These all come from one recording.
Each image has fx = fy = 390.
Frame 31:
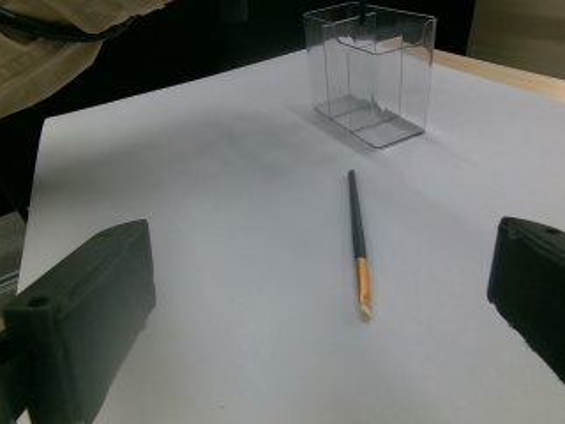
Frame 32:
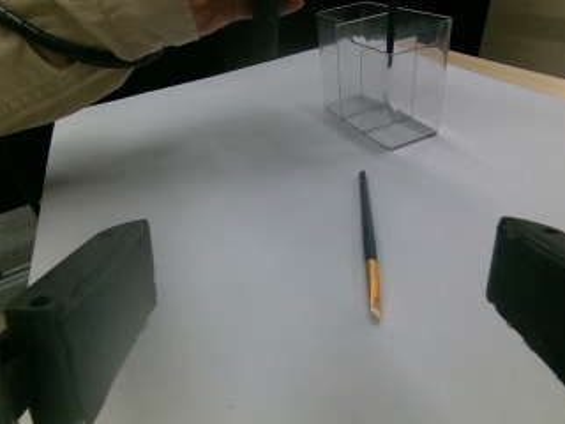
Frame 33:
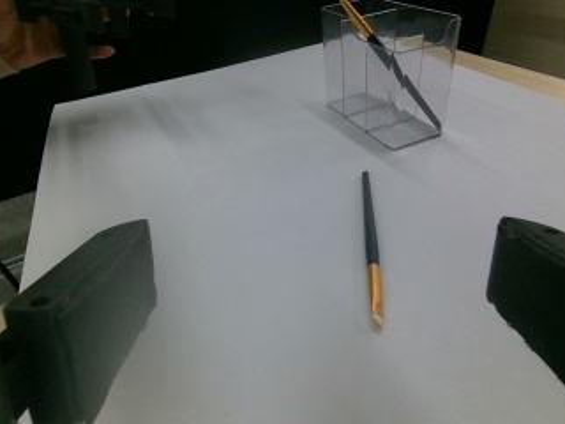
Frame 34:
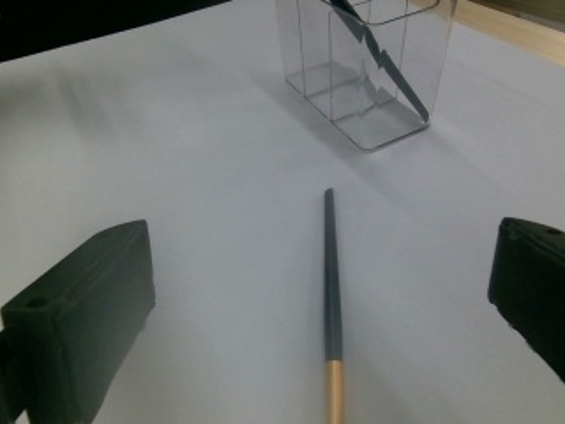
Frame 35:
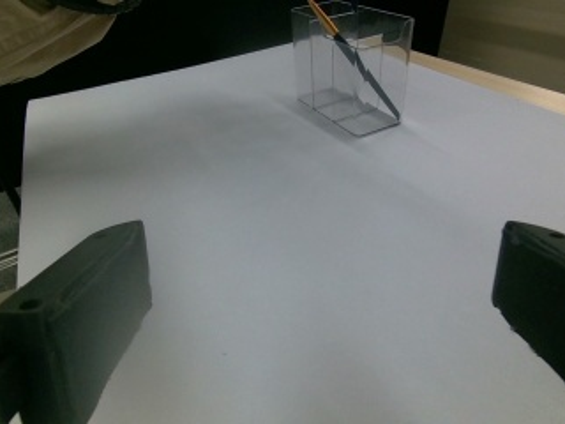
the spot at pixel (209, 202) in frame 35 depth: 31.5 cm.
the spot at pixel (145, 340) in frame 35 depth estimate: 21.7 cm.
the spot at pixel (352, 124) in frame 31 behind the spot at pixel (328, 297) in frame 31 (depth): 14.5 cm.
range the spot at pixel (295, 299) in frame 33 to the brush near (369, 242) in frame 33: 6.1 cm.
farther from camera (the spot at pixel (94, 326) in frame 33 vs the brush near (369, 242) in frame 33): The brush near (369, 242) in frame 33.
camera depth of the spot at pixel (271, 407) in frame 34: 15.6 cm.
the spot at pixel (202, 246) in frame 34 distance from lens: 21.8 cm.
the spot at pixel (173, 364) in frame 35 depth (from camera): 20.3 cm.
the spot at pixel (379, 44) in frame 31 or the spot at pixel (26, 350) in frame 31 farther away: The spot at pixel (379, 44) in frame 31.
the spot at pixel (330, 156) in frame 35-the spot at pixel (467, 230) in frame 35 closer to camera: The spot at pixel (467, 230) in frame 35.
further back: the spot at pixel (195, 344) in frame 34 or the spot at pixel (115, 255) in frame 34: The spot at pixel (195, 344) in frame 34.
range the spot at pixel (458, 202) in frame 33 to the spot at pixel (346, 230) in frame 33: 8.5 cm.
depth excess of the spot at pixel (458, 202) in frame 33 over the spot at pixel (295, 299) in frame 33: 5.0 cm.
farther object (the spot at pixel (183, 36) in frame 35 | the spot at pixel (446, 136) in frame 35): The spot at pixel (183, 36) in frame 35.
